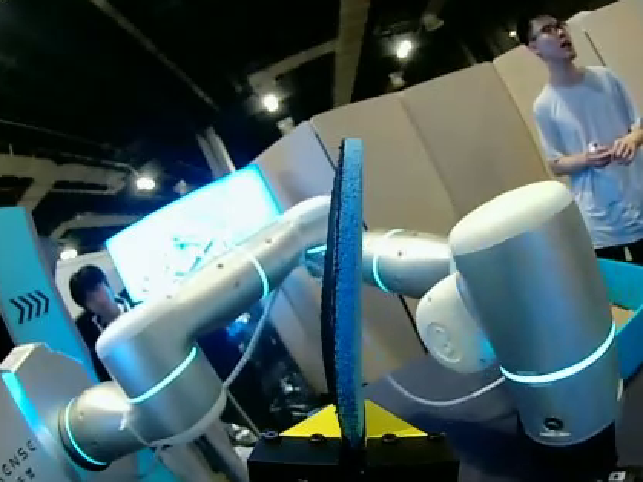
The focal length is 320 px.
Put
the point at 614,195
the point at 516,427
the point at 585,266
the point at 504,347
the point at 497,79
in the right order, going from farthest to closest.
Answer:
the point at 497,79 > the point at 614,195 > the point at 516,427 > the point at 504,347 > the point at 585,266

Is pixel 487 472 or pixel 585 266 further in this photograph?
pixel 487 472

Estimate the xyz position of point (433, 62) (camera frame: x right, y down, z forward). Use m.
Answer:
(1.707, -2.982, 4.470)

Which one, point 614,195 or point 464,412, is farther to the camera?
point 614,195

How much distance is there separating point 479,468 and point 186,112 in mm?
5110

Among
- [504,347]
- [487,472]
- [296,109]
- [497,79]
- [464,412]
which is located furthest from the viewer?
[296,109]

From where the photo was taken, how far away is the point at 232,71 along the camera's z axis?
400.4 cm

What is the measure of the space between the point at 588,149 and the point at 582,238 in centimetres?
115.3

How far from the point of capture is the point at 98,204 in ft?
14.862

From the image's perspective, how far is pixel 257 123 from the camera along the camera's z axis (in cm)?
510.5

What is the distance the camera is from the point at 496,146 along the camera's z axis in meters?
2.000

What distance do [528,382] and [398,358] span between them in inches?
77.82

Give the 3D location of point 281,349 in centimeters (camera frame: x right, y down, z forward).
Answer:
(-31.2, 80.6, 232.7)

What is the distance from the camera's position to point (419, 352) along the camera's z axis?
1.934m

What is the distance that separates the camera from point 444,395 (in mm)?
723

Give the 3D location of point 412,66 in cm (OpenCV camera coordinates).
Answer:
(138.9, -292.6, 463.9)

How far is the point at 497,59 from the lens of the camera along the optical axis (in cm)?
189.4

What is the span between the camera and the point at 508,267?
0.525 feet

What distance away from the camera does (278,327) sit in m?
2.301

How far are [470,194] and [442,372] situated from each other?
155.9cm

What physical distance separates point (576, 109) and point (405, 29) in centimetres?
444.1

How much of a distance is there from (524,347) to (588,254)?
0.073 meters

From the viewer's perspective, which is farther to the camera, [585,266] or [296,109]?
[296,109]
